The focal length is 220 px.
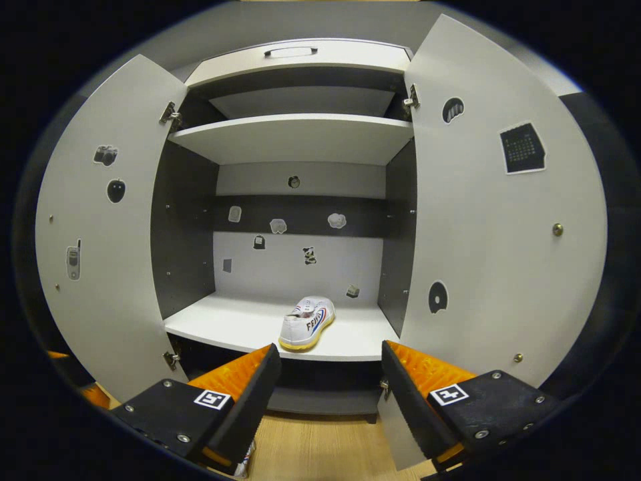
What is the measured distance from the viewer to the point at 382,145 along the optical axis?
41.6 centimetres

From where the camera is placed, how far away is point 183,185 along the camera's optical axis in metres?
0.431

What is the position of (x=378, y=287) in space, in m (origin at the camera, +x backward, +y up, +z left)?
(-0.585, -0.154, -0.168)

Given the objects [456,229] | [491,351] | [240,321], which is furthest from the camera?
[240,321]

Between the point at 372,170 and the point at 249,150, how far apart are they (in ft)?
1.118

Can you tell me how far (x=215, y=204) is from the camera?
586 millimetres

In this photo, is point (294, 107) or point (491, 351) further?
point (294, 107)

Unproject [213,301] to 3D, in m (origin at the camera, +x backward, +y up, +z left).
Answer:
(-0.520, -0.191, 0.301)

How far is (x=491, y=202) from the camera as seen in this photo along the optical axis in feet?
0.444

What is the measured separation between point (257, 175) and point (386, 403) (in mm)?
727

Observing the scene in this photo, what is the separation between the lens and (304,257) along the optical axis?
58.9cm

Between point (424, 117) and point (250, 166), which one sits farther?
point (250, 166)

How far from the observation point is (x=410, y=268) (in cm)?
35.1

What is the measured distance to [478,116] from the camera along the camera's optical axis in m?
0.125

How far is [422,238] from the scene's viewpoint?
0.916 feet

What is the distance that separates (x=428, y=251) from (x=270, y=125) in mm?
372

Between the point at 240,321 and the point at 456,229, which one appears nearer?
the point at 456,229

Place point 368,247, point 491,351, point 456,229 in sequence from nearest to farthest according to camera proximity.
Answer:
point 491,351, point 456,229, point 368,247

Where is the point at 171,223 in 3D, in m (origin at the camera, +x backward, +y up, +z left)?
(-0.401, 0.046, 0.340)

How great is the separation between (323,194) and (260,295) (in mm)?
380

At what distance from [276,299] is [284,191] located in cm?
35.0

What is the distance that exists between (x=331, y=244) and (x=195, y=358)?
0.537 meters

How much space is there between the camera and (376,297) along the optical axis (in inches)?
23.09
